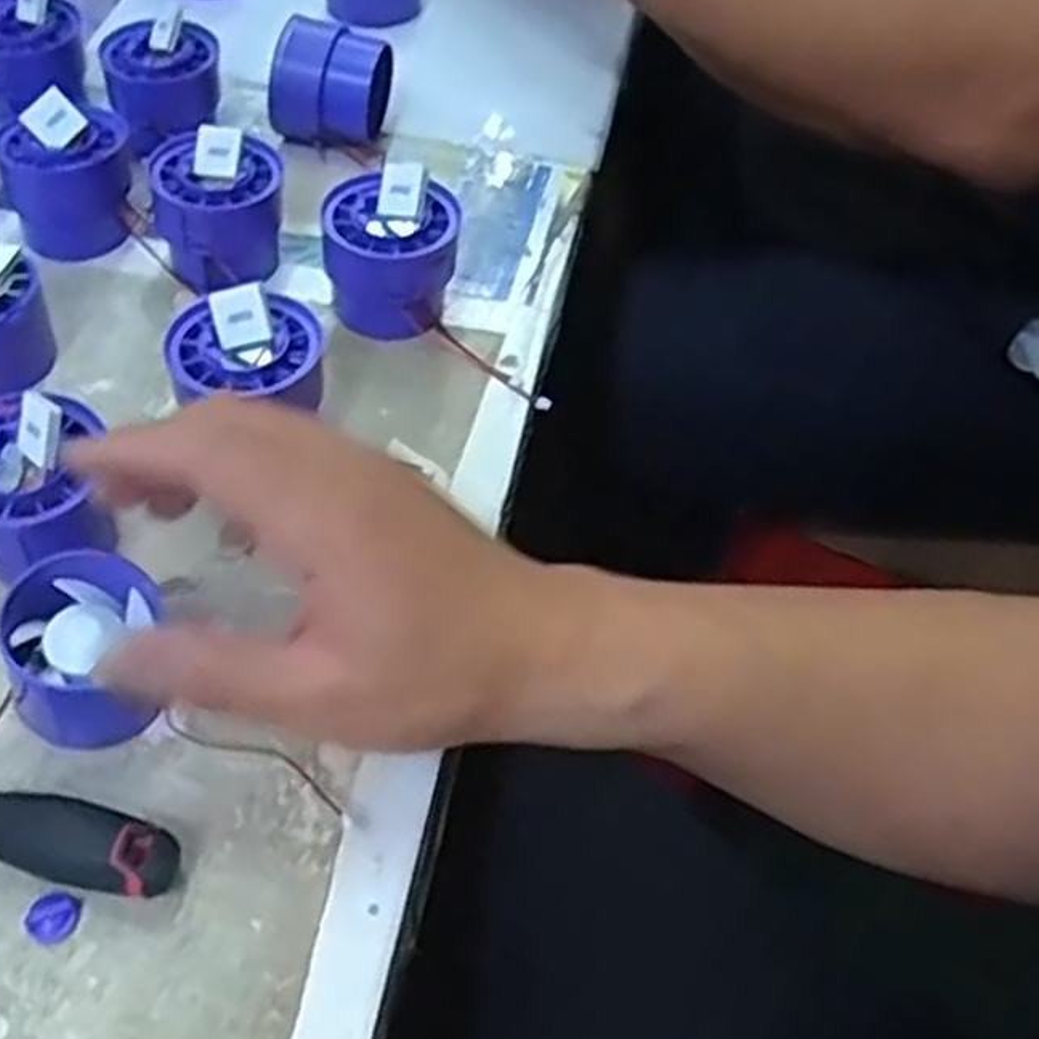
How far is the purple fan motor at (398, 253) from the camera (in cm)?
45.4
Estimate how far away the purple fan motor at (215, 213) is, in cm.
47.6
